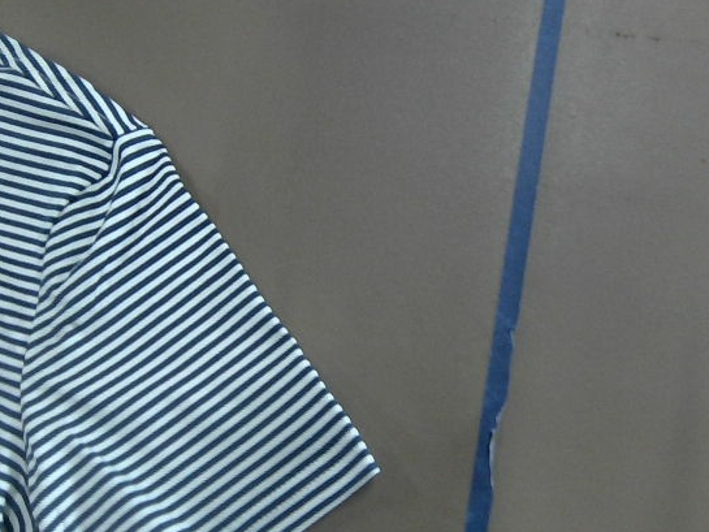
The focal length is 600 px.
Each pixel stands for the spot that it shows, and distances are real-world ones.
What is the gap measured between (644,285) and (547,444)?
8.3cm

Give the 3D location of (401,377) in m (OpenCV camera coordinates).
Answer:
(0.021, 0.051, 0.272)

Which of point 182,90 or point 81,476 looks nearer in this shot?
point 81,476

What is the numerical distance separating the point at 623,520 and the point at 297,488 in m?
0.14

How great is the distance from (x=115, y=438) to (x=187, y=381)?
42mm

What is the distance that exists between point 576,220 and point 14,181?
0.28m

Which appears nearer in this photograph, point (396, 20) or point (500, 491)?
point (500, 491)

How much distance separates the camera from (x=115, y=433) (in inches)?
11.02

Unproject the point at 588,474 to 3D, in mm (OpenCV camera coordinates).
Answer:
(100, 89, 256)

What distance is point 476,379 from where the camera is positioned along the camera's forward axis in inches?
10.55

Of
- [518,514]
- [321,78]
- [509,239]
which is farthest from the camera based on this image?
[321,78]

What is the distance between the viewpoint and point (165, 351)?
0.934 feet

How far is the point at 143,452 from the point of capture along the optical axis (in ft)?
0.91

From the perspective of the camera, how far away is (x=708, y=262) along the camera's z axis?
0.870 ft

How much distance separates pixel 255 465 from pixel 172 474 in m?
0.04

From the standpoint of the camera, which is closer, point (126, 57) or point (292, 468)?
point (292, 468)

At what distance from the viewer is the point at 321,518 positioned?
26.5 cm

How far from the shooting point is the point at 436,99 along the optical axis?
292mm

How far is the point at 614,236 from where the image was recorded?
272mm

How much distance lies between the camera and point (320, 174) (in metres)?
0.29

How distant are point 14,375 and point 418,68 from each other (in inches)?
9.52

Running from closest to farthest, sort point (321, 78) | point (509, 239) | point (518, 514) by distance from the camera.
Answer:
point (518, 514) < point (509, 239) < point (321, 78)

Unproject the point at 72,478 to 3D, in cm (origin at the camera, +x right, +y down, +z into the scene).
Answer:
(-12.7, 9.6, 27.4)
